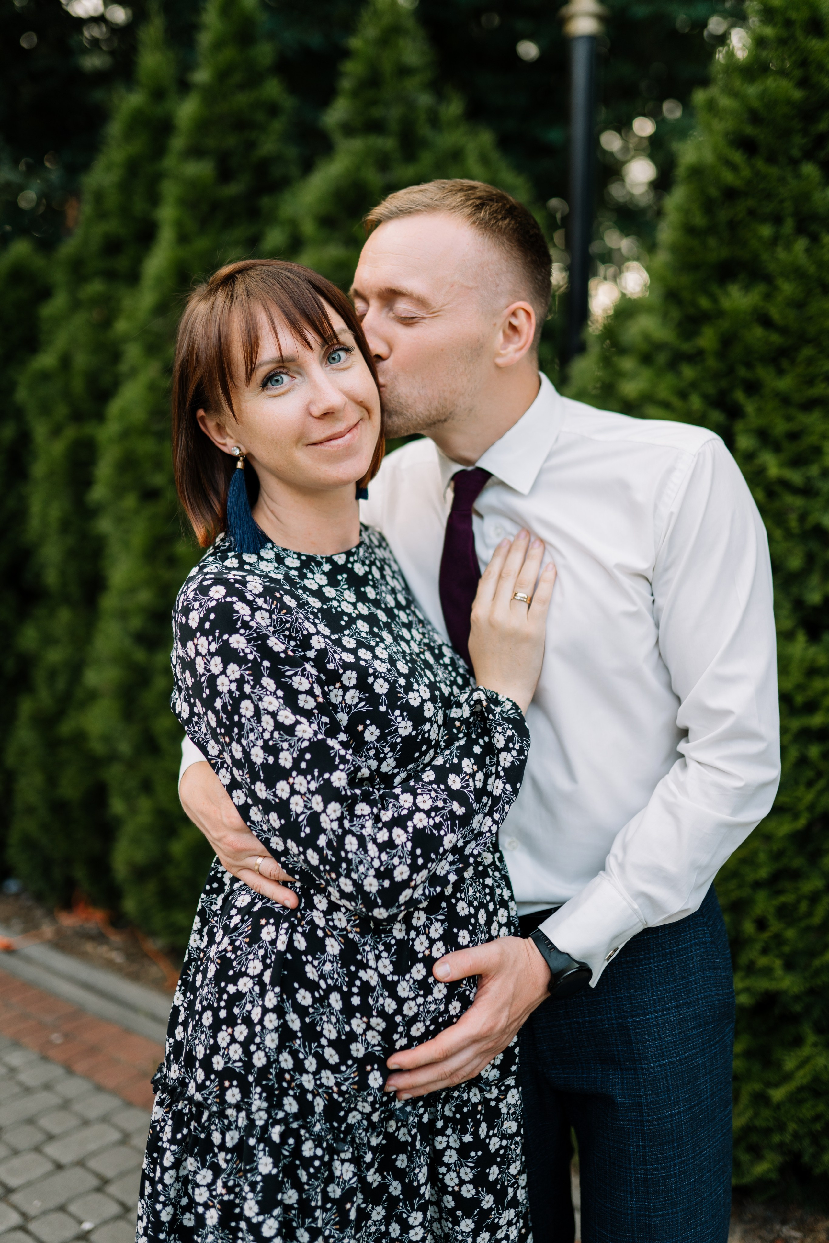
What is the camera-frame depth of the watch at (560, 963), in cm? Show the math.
Edge pixels: (539, 929), (563, 998)
Physical size across the view ≈ 6.9 cm
Apparent size = √((563 - 539)² + (998 - 929)²) = 73 px
Focal length ≈ 1210 px
Depth = focal length · physical size / apparent size = 1210 · 6.9 / 73 = 114.4 cm
